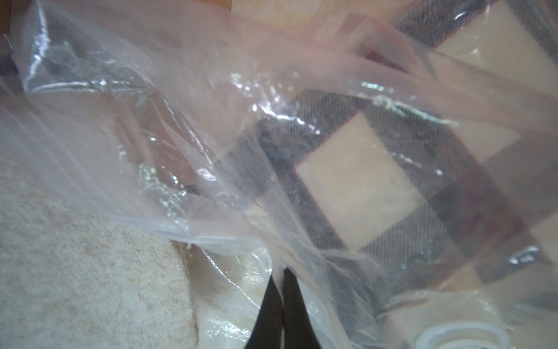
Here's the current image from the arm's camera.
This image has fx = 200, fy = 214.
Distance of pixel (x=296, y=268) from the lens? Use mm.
172 millimeters
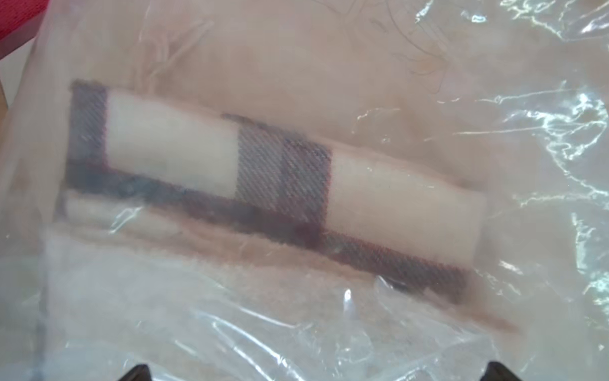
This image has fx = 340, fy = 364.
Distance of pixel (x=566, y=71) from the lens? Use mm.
174 millimeters
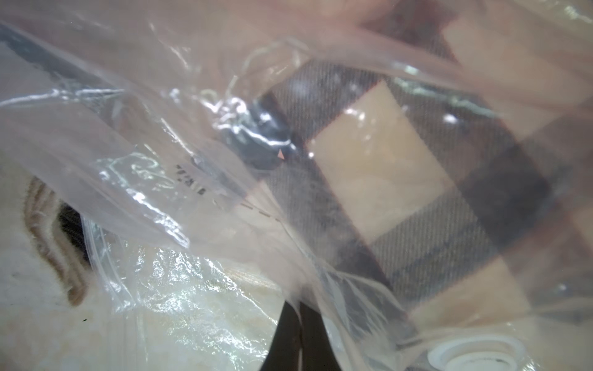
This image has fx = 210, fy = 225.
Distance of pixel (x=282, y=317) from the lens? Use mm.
75 millimeters
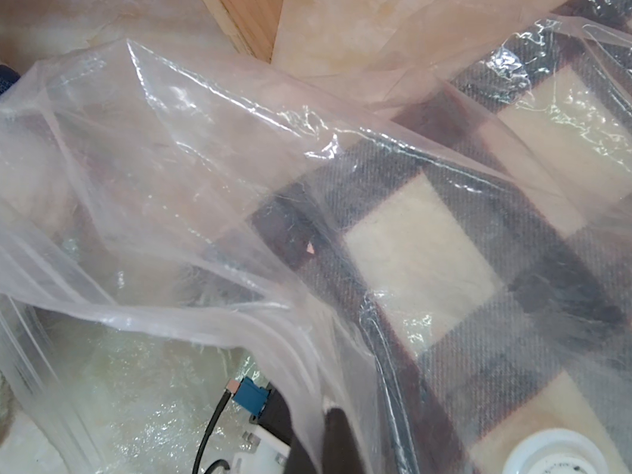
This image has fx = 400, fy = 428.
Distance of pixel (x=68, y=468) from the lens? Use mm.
329 millimeters
